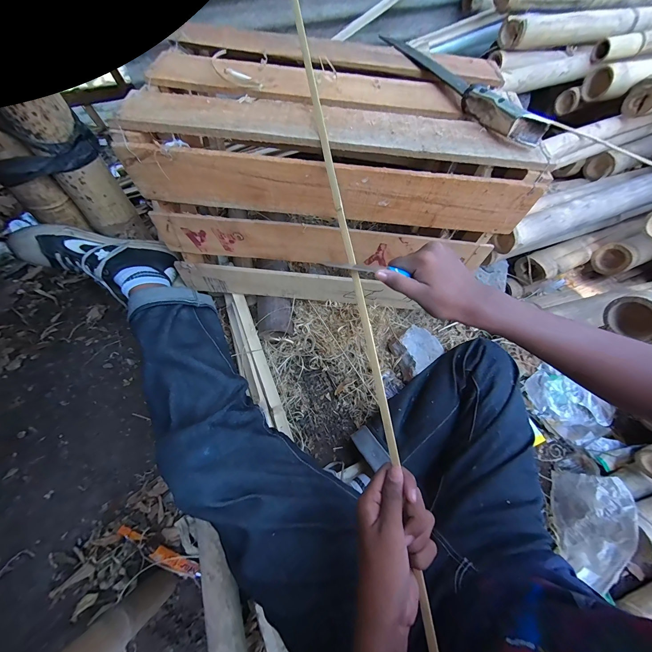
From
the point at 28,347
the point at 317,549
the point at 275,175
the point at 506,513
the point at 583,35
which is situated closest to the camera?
the point at 317,549

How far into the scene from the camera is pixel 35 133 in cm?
40.5

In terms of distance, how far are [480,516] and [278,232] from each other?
55.8 centimetres

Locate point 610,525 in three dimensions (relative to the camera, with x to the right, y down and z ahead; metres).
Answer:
(0.480, 0.337, 0.472)

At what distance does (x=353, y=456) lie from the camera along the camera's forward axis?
601 mm

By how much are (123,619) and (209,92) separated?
2.299ft

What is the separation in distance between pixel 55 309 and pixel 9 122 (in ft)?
1.532

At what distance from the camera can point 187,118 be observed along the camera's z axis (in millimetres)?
359

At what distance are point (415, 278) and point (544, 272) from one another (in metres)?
0.550

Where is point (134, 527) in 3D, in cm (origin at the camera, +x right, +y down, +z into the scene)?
(-33.2, 35.0, 48.8)

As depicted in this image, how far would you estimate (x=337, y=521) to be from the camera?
0.367m

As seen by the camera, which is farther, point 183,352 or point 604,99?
point 604,99

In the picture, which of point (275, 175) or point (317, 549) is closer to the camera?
point (317, 549)

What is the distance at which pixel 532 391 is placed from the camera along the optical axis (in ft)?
2.150

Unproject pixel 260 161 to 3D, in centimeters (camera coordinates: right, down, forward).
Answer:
(-8.7, -22.0, 37.5)

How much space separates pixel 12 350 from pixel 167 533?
0.555 metres

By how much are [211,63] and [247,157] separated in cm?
21.0

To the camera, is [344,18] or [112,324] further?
[344,18]

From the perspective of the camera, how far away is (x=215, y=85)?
1.367 feet

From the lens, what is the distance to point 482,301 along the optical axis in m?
0.316

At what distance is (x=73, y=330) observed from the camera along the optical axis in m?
0.667

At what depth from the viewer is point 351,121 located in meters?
0.386

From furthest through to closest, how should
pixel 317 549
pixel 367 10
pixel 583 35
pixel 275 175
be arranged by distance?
pixel 367 10, pixel 583 35, pixel 275 175, pixel 317 549
